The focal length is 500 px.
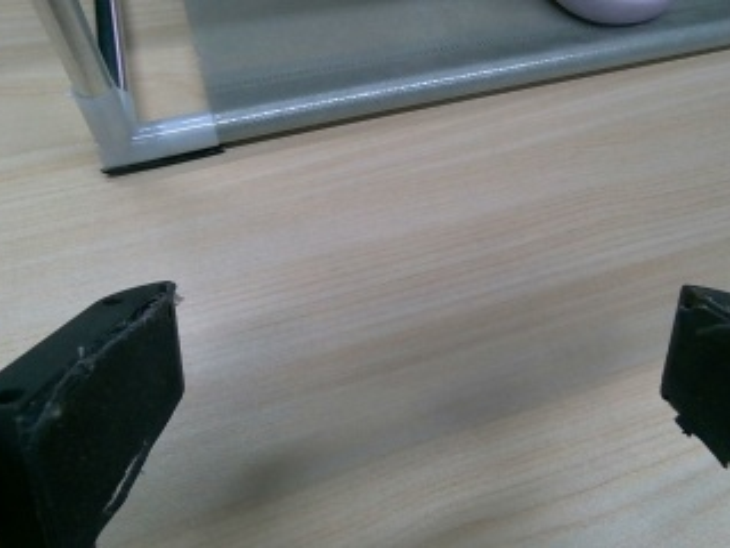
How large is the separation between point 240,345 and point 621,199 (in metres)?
0.128

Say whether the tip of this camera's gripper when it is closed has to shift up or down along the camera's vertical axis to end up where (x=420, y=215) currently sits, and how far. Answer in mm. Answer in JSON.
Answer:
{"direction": "up", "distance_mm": 26}

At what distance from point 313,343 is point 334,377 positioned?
1.1 centimetres

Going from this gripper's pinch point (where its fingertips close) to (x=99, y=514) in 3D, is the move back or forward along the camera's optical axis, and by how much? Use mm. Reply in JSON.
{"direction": "back", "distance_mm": 48}

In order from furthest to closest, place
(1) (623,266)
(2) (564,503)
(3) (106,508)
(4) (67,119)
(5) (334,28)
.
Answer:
(5) (334,28) → (4) (67,119) → (1) (623,266) → (2) (564,503) → (3) (106,508)

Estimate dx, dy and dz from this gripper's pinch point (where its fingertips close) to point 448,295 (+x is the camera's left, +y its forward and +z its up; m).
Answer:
(-0.011, 0.026, 0.001)

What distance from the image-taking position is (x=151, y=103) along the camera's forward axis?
0.174 meters

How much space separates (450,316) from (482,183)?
1.99 inches

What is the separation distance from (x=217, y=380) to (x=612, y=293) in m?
0.112

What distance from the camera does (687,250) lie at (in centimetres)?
15.0

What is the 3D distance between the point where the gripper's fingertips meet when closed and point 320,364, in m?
0.032

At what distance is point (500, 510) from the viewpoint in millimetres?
111

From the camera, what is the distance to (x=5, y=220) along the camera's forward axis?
0.148 m

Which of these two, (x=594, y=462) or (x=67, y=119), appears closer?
(x=594, y=462)

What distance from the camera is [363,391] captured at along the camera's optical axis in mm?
124

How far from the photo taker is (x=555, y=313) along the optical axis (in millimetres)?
137

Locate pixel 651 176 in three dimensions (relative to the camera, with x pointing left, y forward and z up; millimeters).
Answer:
(-98, 166, 33)

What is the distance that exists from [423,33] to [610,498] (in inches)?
6.86

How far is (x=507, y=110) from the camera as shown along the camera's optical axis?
180mm

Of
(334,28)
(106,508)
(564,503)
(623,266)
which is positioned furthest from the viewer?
(334,28)

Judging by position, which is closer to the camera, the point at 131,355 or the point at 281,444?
the point at 131,355

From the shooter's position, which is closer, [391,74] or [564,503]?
[564,503]

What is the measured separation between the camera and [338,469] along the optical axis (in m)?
0.114

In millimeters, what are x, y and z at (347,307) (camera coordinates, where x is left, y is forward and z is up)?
(5, 136, -9)

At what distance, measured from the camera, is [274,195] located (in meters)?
0.156

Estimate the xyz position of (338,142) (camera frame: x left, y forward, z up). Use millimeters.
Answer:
(9, 168, 44)
